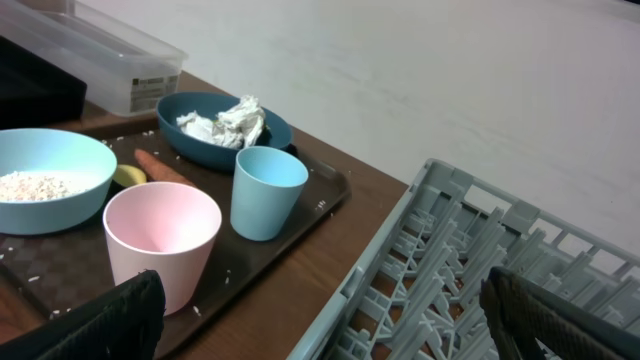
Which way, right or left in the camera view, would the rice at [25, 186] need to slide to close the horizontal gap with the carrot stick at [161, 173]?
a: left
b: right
b
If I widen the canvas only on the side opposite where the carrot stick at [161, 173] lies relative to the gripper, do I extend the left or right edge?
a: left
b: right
b
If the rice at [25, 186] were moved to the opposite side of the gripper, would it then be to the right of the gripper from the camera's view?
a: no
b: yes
b
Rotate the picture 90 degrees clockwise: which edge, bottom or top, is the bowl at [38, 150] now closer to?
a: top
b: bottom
a
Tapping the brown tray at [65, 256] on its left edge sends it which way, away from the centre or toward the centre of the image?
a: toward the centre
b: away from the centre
a
